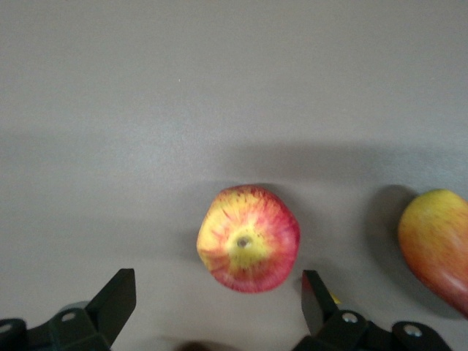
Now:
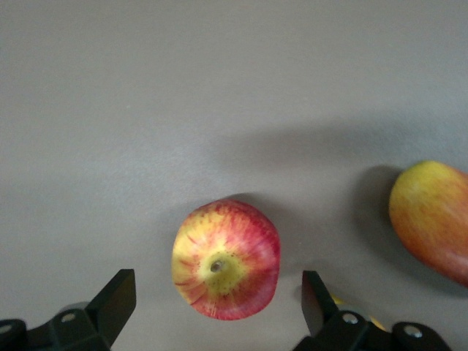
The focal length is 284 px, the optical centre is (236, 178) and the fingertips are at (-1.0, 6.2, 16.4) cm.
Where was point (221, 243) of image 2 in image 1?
[252, 222]
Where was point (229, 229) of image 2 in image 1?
[262, 212]
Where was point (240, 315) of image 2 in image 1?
[254, 290]
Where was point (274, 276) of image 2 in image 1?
[291, 261]
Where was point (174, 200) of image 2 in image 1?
[202, 177]
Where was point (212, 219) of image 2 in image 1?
[247, 199]
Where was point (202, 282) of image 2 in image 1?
[227, 254]
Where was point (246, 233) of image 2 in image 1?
[276, 219]
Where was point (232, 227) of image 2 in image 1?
[265, 211]
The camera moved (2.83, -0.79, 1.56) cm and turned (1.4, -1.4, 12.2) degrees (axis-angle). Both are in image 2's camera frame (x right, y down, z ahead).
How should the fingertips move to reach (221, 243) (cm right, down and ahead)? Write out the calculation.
Match in image 1: (252, 222)
Lens distortion: small
Corrected for the turn = (252, 222) rotated by (-1.4, 1.4, -12.2) degrees = (269, 224)
Shift in x = 269 − 221 = 48 px
Pixels from centre = 269 − 236 = 33 px
Depth = (focal length × move right − pixels from centre × move ahead) ÷ shift = (284 × 2.83 − 33 × 1.56) ÷ 48 = (803.72 − 51.48) ÷ 48 = 752.24 ÷ 48 = 15.7 cm
Right of the camera = (x − centre x) × depth ÷ focal length = (221 − 236) × 15.7 ÷ 284 = -0.8 cm
Down from the camera = (y − centre y) × depth ÷ focal length = (243 − 178) × 15.7 ÷ 284 = 3.6 cm
Offset = (right, down, depth) − fingertips = (-0.8, 3.6, 15.7) − (-1.0, 6.2, 16.4) = (0.2, -2.6, -0.7) cm
Would closing now pinch that exact spot? no
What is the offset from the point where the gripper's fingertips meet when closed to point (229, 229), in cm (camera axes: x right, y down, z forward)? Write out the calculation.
Match in image 1: (262, 212)
Lens distortion: small
Corrected for the turn = (262, 212) rotated by (-1.4, 1.4, -12.2) degrees = (276, 212)
Shift in x = 276 − 229 = 47 px
Pixels from centre = 276 − 236 = 40 px
Depth = (focal length × move right − pixels from centre × move ahead) ÷ shift = (284 × 2.83 − 40 × 1.56) ÷ 47 = (803.72 − 62.4) ÷ 47 = 741.32 ÷ 47 = 15.8 cm
Right of the camera = (x − centre x) × depth ÷ focal length = (229 − 236) × 15.8 ÷ 284 = -0.4 cm
Down from the camera = (y − centre y) × depth ÷ focal length = (229 − 178) × 15.8 ÷ 284 = 2.8 cm
Offset = (right, down, depth) − fingertips = (-0.4, 2.8, 15.8) − (-1.0, 6.2, 16.4) = (0.6, -3.4, -0.6) cm
Would closing now pinch that exact spot? no
